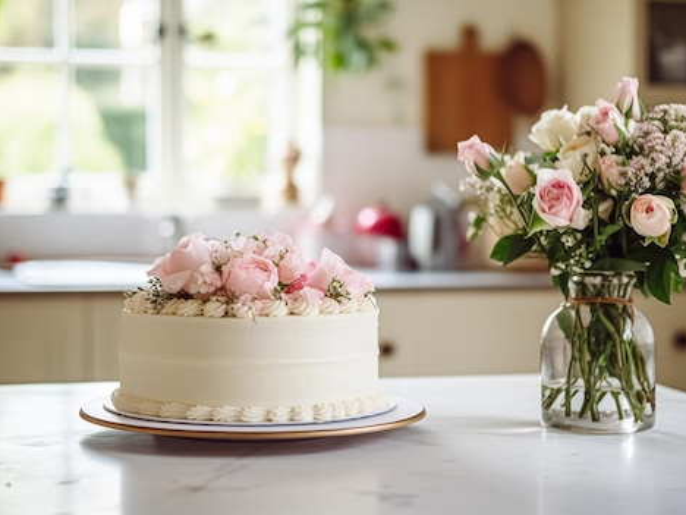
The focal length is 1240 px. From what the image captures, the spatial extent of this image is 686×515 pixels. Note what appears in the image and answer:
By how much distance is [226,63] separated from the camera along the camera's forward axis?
4.24 meters

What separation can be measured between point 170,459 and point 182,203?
286cm

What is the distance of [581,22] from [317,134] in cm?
97

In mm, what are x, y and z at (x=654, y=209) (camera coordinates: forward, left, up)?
(1457, -368, 57)

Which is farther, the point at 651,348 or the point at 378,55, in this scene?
the point at 378,55

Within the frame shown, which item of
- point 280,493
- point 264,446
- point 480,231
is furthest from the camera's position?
point 480,231

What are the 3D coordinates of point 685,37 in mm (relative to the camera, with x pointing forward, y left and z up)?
(3943, -1095, 704)

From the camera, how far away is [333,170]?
4.15m

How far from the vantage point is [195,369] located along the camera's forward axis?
1464 mm

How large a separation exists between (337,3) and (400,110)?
41cm

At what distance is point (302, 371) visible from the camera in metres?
1.47

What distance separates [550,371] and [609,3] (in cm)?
265

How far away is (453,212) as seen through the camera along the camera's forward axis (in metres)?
3.93

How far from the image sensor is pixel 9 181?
4099 millimetres

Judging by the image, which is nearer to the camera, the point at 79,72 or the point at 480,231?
the point at 480,231

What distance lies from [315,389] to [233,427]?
117 millimetres

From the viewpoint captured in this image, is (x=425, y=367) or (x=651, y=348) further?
(x=425, y=367)

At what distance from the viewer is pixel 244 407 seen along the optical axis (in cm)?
146

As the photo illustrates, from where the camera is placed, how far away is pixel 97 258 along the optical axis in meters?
3.99

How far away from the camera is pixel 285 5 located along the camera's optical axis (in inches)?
168

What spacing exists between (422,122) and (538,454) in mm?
2855

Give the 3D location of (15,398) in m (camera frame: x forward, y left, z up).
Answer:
(1.82, 0.48, -0.21)

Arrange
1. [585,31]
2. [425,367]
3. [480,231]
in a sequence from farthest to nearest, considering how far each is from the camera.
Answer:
[585,31], [425,367], [480,231]
